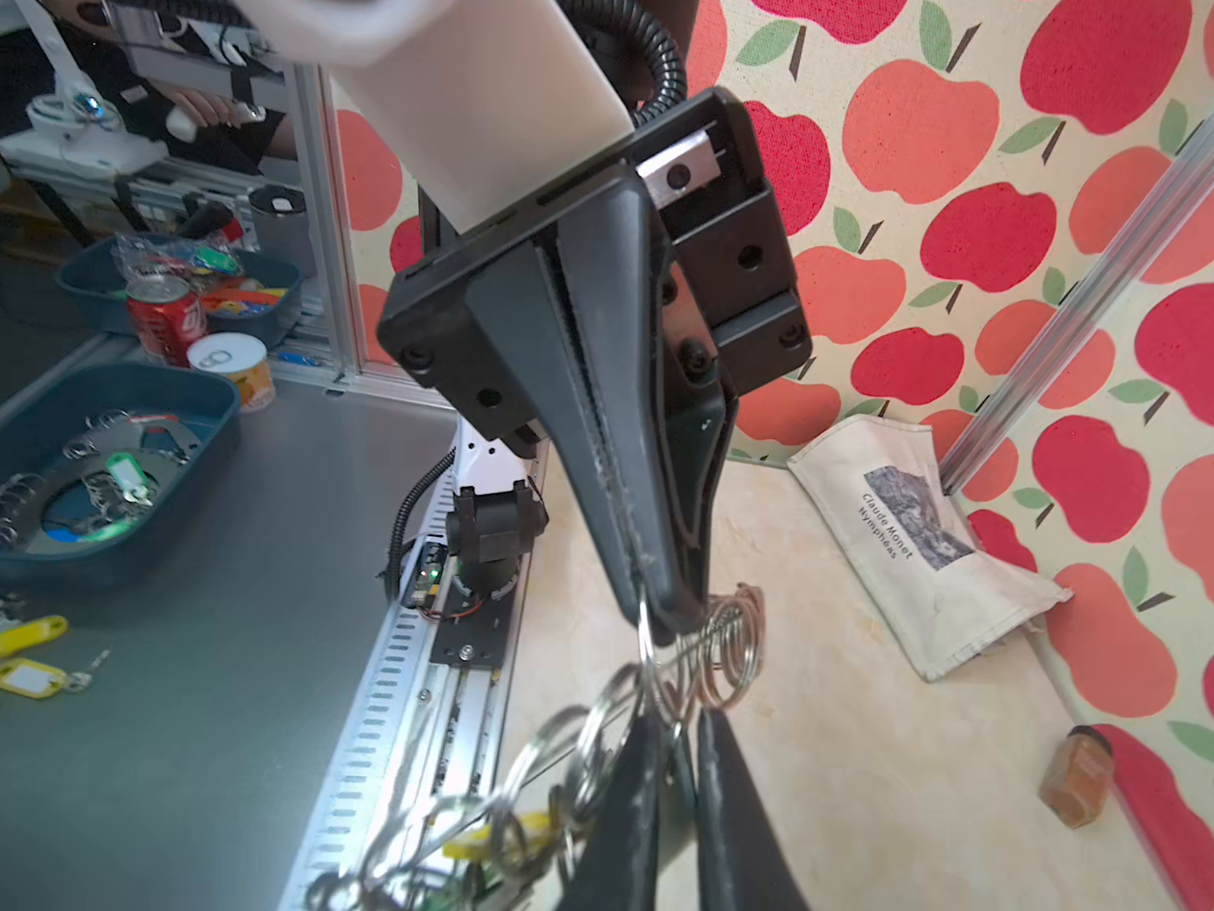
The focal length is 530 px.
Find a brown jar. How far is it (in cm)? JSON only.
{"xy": [1081, 774], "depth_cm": 58.2}
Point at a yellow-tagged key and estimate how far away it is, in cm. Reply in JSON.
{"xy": [45, 629], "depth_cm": 45.3}
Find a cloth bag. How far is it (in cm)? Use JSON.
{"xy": [954, 596], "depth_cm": 68.0}
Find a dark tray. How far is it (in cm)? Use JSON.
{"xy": [92, 280], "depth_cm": 69.2}
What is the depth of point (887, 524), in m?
0.748
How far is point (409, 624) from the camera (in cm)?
54.4
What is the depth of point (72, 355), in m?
0.656
